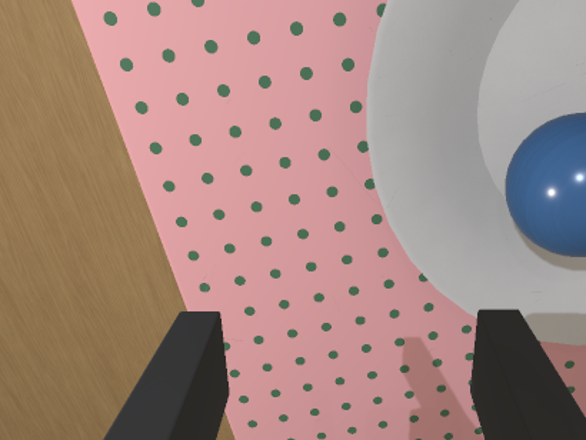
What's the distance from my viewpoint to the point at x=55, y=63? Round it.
45 inches

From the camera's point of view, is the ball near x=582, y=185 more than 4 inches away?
yep

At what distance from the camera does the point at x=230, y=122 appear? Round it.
10 inches

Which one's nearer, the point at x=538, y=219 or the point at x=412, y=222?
the point at x=538, y=219

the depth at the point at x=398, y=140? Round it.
9 inches

